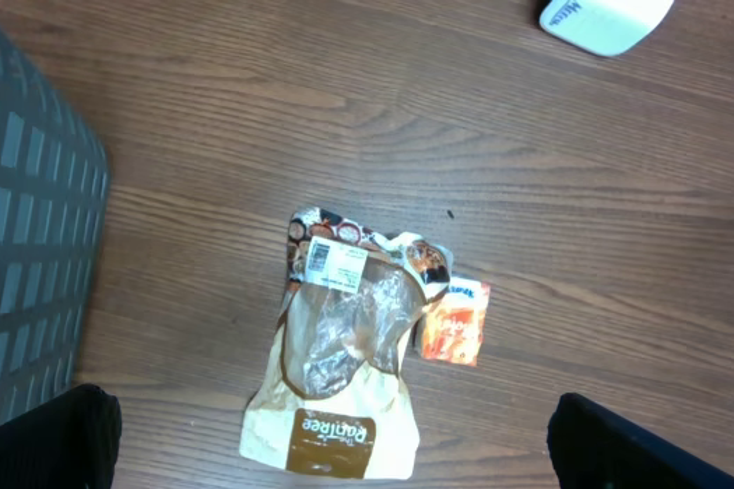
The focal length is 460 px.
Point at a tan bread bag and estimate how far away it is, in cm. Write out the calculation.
Pixel: (330, 424)
Opposite edges: (321, 473), (377, 234)
Span in the image = √((377 − 321)² + (473 − 234)²) = 245 px
Real span ≈ 20.8 cm
Distance from the camera = focal length × real span ÷ span in the image = 460 × 20.8 ÷ 245 = 39.1 cm
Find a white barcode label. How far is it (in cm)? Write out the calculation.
Pixel: (336, 259)
Opposite edges: (308, 258), (362, 272)
Span in the image = √((362 − 308)² + (272 − 258)²) = 56 px
Real span ≈ 4.7 cm
Distance from the camera = focal length × real span ÷ span in the image = 460 × 4.7 ÷ 56 = 38.6 cm
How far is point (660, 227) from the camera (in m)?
0.44
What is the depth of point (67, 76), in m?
0.39
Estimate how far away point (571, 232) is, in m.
0.43
